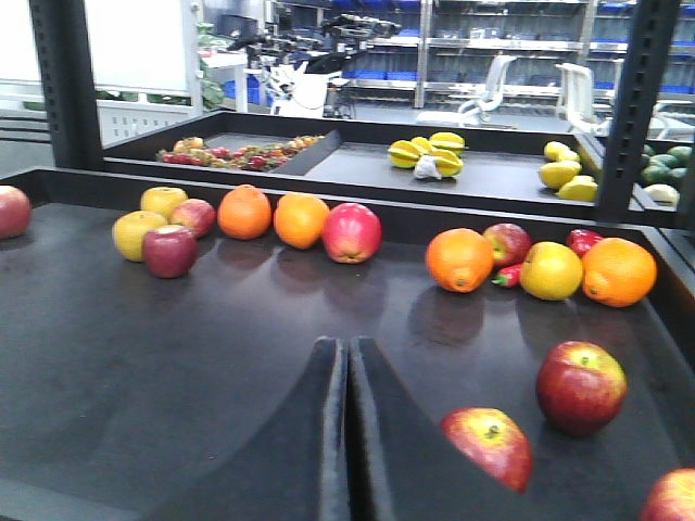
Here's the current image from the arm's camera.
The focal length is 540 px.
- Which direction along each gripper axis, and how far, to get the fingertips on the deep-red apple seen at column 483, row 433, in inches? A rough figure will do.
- right by 4 in / down by 8 in / forward by 9 in
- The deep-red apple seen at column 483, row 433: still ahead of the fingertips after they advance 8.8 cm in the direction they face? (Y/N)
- Y
